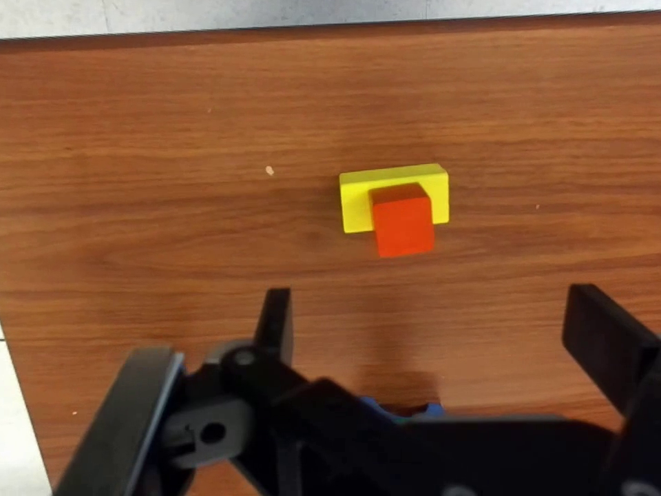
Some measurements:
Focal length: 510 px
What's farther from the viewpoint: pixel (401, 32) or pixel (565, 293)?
pixel (565, 293)

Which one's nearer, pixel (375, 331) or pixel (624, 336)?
pixel (624, 336)

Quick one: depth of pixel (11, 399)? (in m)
1.343

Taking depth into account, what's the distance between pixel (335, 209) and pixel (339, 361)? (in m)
0.114

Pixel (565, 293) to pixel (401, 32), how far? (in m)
0.204

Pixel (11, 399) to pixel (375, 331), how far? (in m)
1.355

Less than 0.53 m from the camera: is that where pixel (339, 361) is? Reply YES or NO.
YES

